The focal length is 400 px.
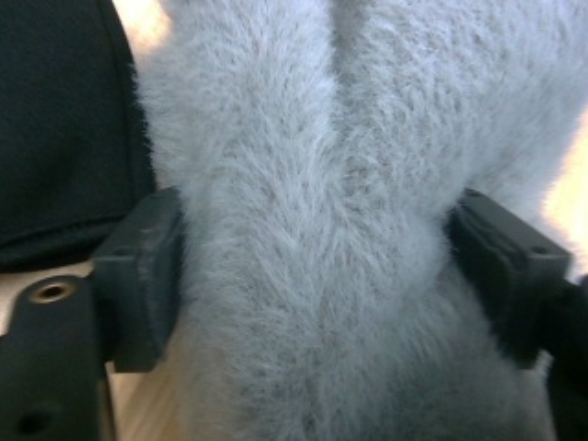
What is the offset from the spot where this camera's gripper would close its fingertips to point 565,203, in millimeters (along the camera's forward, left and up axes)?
(38, -94, 9)

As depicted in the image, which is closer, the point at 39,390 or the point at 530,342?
the point at 39,390

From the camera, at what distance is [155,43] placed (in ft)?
0.367

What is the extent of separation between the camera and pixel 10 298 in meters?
0.091

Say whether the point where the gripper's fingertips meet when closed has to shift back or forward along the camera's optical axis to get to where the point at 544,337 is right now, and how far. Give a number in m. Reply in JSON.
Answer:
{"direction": "back", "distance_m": 0.038}

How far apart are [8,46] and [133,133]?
0.035 m

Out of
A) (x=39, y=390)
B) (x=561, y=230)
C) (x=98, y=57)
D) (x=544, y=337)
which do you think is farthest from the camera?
(x=561, y=230)

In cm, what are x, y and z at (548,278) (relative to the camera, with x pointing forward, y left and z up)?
(7.1, -4.5, -1.0)

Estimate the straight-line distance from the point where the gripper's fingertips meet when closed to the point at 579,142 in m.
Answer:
0.117

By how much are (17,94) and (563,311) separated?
0.384ft

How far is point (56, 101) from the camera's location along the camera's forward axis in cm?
8.9

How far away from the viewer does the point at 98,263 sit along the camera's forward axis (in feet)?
0.223

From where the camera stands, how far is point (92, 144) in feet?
0.297

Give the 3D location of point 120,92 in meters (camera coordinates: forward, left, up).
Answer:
(0.090, 0.040, 0.029)

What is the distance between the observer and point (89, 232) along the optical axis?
3.46 inches

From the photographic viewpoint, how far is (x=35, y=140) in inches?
3.37

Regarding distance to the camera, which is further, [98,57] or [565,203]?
[565,203]

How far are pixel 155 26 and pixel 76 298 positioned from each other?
0.083 metres

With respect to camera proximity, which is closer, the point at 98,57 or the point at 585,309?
the point at 585,309

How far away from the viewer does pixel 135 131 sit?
3.33 inches

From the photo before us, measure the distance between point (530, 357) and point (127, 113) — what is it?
0.095 metres

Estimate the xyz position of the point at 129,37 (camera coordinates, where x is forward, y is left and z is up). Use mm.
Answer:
(110, 46, 51)

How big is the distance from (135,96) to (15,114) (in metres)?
0.027

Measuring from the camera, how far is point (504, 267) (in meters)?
0.074

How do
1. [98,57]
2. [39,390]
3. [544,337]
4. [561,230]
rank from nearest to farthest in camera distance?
[39,390] → [544,337] → [98,57] → [561,230]

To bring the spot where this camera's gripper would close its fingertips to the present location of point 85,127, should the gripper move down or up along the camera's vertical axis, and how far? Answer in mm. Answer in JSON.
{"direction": "up", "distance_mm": 23}
